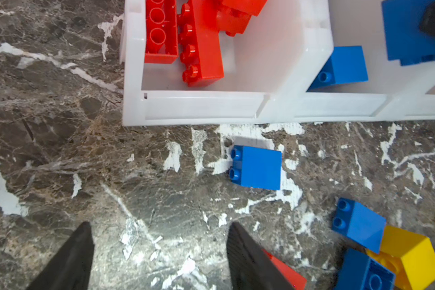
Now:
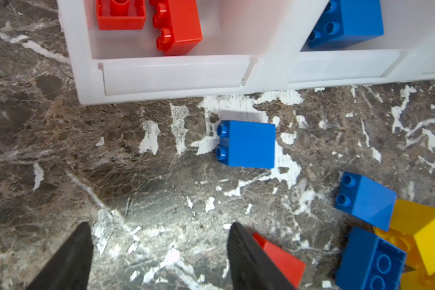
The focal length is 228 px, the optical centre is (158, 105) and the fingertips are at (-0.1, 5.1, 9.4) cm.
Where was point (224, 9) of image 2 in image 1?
[240, 51]
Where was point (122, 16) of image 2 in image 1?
[159, 53]
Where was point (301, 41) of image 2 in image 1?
[306, 85]
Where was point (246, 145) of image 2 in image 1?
[257, 169]
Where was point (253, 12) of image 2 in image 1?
[267, 58]
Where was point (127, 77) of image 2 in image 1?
[165, 106]
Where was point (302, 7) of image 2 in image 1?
[308, 61]
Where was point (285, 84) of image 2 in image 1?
[291, 118]
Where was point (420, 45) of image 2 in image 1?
[403, 92]
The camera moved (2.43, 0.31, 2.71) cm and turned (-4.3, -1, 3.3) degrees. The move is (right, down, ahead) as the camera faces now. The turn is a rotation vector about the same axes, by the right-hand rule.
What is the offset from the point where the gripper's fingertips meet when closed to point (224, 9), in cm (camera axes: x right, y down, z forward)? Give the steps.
In image 1: (240, 51)
Lens distortion: small, but non-square pixels can throw off triangulation
Depth by eye ≈ 17.7 cm
Right of the camera ≈ 5.1 cm
Down from the camera ≈ -7.0 cm
From the fingertips = (right, down, depth) - fingertips = (5.1, -7.0, 17.7) - (-0.1, 5.1, 9.4) = (5.2, -12.1, 8.3) cm
Would the fingertips close on that exact spot? no
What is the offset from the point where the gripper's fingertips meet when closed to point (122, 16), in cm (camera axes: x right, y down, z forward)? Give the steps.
In image 1: (159, 53)
Lens distortion: small
Corrected for the turn = (159, 53) rotated by (4.3, 1, -3.3) degrees = (159, 35)
Shift in x = 159 - 122 = 37 px
Pixels from centre = 159 - 158 = 1 px
Depth = (focal length × move right - pixels from centre × move ahead) / shift = (228 × 2.43 - 1 × 2.71) / 37 = (554.04 - 2.71) / 37 = 551.33 / 37 = 14.9 cm
Right of the camera ≈ -2.4 cm
Down from the camera ≈ -5.4 cm
From the fingertips = (right, down, depth) - fingertips = (-2.4, -5.4, 14.9) - (-0.1, 5.1, 9.4) = (-2.3, -10.5, 5.5) cm
Would the fingertips close on that exact spot? no
